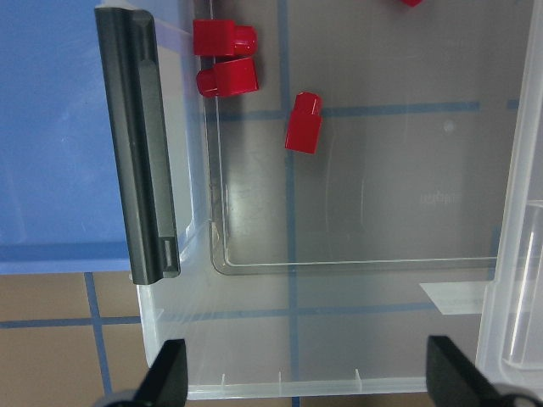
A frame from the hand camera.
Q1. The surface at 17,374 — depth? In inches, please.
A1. 19in

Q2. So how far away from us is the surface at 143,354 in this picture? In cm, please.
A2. 49cm

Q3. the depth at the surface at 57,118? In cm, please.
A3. 41cm

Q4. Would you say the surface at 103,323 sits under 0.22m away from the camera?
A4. No

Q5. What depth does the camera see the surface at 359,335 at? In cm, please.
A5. 49cm

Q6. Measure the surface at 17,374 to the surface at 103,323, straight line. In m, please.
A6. 0.14m

